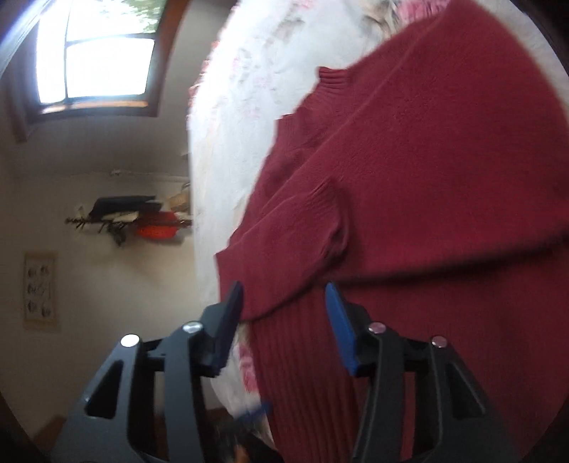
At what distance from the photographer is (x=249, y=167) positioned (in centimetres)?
41.3

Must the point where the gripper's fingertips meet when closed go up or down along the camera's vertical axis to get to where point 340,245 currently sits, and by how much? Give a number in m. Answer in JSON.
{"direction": "up", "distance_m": 0.028}

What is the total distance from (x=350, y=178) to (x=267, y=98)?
30.0 centimetres

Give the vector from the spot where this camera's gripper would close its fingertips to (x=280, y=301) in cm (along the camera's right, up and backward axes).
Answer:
(-0.8, -4.1, -11.6)

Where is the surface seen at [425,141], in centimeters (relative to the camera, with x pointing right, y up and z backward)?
(8.1, 5.4, -10.0)

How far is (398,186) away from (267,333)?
24.3cm

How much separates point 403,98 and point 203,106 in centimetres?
100.1

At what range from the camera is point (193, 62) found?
121.1 cm

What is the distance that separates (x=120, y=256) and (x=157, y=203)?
2.508 feet

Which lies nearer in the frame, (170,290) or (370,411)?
(370,411)

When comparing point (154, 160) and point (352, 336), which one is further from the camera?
point (154, 160)

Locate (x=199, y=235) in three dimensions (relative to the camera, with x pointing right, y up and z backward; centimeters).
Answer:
(-33.1, -0.4, -79.1)

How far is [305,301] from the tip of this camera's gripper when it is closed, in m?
0.090

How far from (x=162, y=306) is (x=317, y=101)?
2404 millimetres

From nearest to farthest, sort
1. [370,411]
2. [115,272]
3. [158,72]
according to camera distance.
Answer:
[370,411], [158,72], [115,272]

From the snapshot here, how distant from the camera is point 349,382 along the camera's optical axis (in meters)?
0.155

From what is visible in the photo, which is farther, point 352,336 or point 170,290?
point 170,290

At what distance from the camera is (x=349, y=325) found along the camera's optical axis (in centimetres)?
8.2

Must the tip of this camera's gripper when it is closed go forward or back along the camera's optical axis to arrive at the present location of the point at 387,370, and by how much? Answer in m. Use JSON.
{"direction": "back", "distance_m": 0.074}

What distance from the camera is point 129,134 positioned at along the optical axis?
160.2cm

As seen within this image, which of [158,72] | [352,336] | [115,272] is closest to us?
[352,336]

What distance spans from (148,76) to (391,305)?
207.7cm

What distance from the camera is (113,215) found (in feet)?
5.189

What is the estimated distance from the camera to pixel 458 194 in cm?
8.5

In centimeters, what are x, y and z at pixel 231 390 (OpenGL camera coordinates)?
(-15.0, -42.7, -47.4)

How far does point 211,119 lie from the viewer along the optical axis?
73.3cm

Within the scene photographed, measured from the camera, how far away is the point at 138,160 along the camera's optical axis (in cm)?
194.8
